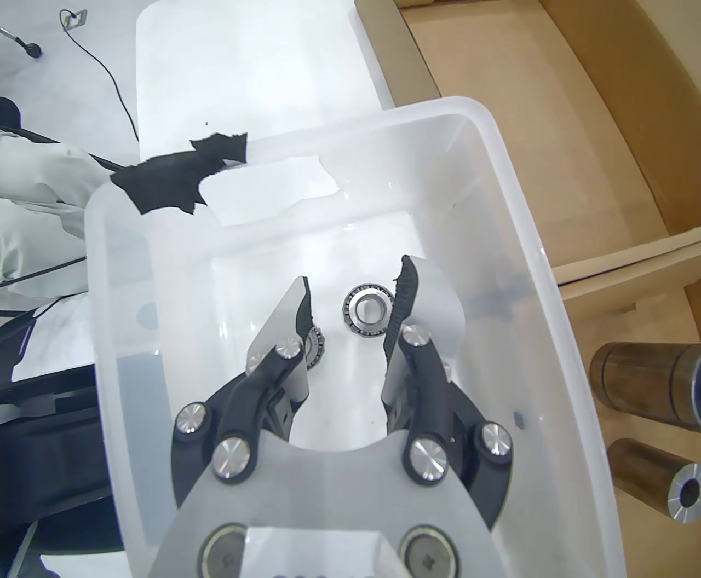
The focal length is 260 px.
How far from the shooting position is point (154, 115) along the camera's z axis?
9.43 inches

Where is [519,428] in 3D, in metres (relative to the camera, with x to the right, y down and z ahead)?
(0.096, 0.081, 0.134)

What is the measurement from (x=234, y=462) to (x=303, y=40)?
0.336 meters

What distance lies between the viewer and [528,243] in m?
0.108

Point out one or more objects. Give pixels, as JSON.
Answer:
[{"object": "clear bin", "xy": [492, 181]}]

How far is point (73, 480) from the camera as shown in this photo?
0.404m

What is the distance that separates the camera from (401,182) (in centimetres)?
17.4

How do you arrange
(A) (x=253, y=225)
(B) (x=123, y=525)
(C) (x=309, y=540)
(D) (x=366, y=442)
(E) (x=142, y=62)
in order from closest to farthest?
1. (C) (x=309, y=540)
2. (B) (x=123, y=525)
3. (D) (x=366, y=442)
4. (A) (x=253, y=225)
5. (E) (x=142, y=62)

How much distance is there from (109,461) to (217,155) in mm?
134

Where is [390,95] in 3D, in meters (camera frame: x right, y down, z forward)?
(0.044, -0.164, 0.230)

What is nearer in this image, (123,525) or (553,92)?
(123,525)

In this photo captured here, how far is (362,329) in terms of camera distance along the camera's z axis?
0.593 feet

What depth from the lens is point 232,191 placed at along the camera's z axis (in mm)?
140

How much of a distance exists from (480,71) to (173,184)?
272mm

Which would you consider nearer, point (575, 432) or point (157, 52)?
point (575, 432)

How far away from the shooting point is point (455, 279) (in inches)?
6.83

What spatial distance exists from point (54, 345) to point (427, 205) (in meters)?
0.638

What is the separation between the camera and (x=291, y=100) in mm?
235
